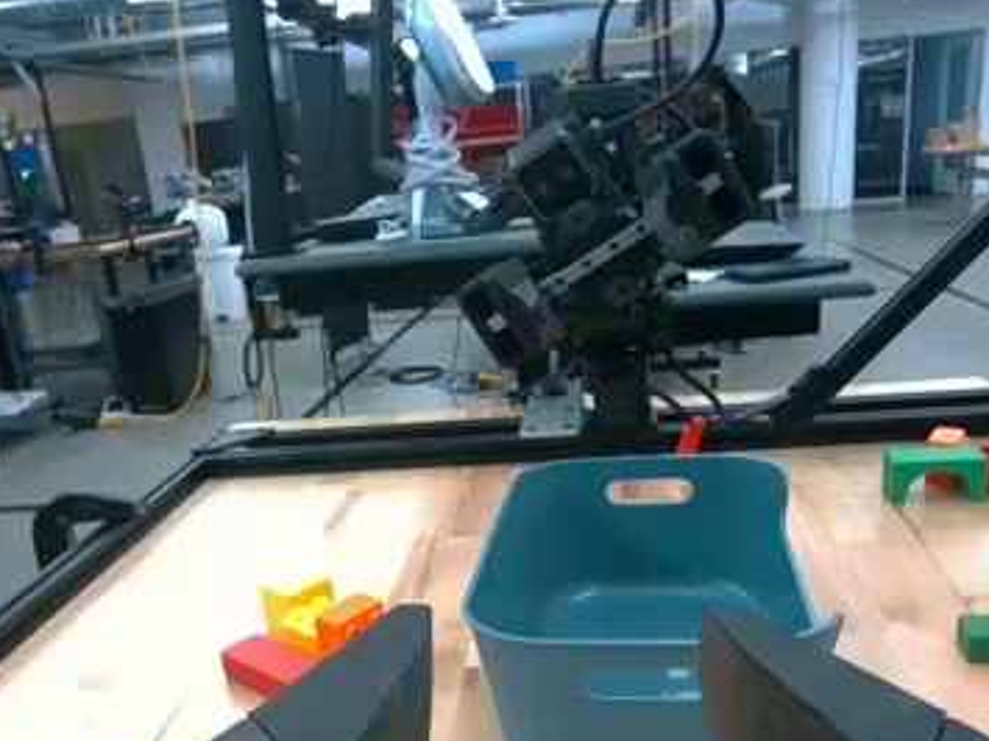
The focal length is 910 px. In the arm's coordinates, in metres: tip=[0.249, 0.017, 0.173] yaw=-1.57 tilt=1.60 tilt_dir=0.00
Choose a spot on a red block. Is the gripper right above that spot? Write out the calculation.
Red block: at (266, 667)
Where the gripper would land: below the image
Gap right in the image ≈ -0.140 m
Gap up in the image ≈ 0.307 m
Image right, in the arm's axes = (cos(yaw), sin(yaw)) = (cos(-1.57), sin(-1.57)) = (0.001, -1.000)
Image up, in the arm's axes = (-sin(yaw), cos(yaw)) = (1.000, 0.001)
Move = gap right × image right + gap up × image up = -0.140 × (0.001, -1.000) + 0.307 × (1.000, 0.001) = (0.307, 0.140) m
Target = tip + move = (0.249, 0.017) + (0.307, 0.140) = (0.556, 0.157) m
Length of the move = √(0.307² + 0.140²) = 0.337 m
Lined up (within 0.02 m)? 0.337 ≥ 0.02, so no
